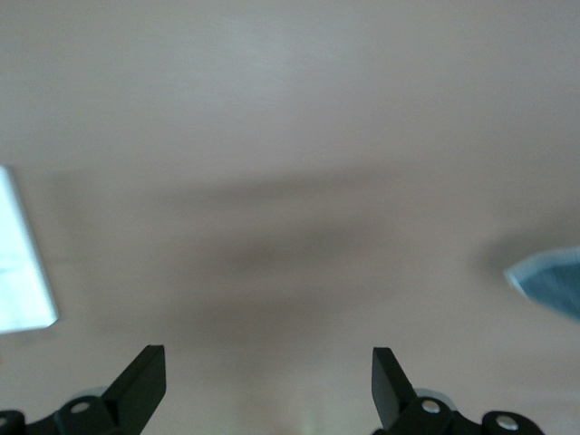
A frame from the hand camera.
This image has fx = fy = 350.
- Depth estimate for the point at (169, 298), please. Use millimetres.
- 535 millimeters
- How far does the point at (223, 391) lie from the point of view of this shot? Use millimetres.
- 598 millimeters
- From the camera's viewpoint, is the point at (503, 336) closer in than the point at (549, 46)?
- no
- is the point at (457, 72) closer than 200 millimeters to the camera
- no
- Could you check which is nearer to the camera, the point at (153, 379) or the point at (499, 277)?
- the point at (153, 379)
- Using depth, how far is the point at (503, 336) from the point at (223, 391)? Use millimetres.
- 491 millimeters
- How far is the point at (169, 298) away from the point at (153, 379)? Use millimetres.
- 423 millimeters
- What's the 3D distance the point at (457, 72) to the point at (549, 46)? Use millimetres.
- 123 millimeters
